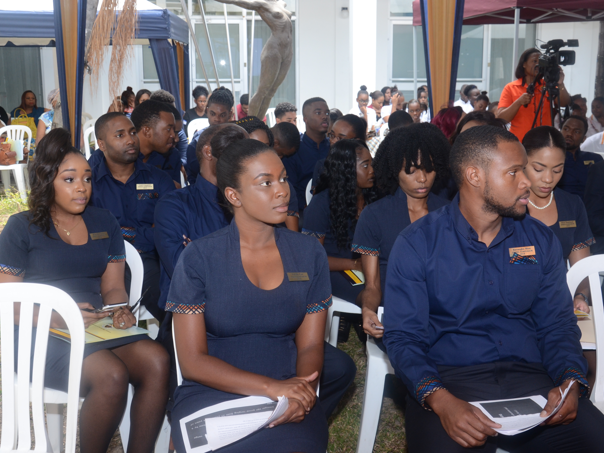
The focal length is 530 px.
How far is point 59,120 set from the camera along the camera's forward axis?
444 cm

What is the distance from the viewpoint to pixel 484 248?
1603mm

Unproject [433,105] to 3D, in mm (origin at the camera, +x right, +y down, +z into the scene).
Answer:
(1057, -976, 4291)

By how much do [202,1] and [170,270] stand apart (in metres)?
11.5

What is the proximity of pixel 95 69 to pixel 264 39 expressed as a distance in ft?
28.5

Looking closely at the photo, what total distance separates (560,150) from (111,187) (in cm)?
232

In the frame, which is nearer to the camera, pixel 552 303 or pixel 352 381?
pixel 552 303

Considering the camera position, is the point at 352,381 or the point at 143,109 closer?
the point at 352,381

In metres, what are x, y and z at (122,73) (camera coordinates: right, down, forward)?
(-1.71, -1.46, 5.12)

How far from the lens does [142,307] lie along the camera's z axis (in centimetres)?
250

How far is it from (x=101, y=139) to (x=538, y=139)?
238 cm

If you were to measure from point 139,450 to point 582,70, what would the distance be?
1243cm

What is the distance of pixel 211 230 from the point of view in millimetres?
2369

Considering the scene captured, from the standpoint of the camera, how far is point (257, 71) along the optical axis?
12.7 m

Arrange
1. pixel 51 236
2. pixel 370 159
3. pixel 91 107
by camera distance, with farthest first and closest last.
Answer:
pixel 91 107
pixel 370 159
pixel 51 236

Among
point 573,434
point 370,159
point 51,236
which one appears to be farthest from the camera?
point 370,159

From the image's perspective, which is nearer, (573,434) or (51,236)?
(573,434)

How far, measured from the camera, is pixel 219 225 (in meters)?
2.38

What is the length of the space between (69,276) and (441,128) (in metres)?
2.77

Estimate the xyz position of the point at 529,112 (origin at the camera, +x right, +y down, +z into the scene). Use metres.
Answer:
(1.86, -0.94, 4.35)

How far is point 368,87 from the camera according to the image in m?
10.8

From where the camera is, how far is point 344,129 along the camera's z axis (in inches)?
156

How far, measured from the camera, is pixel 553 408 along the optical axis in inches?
53.9
